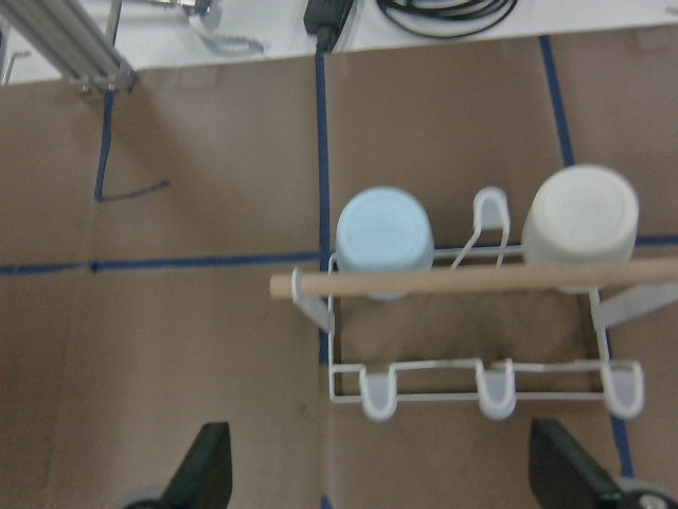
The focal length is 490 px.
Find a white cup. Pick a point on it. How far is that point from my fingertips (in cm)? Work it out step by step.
Where the fingertips would meet: pixel (377, 432), depth ≈ 16.0 cm
White cup: pixel (385, 235), depth ≈ 29.8 cm
Ahead = object depth - fingertip depth = 29.8 - 16.0 = 13.8 cm
Right of the fingertips ≈ 1.5 cm
Down from the fingertips ≈ -6.9 cm
Total distance = √(ahead² + right² + down²) = √(13.8² + 1.5² + (-6.9)²) = 15.5 cm
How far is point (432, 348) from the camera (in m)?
0.434
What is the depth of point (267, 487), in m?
0.417
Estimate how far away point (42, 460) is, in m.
0.446
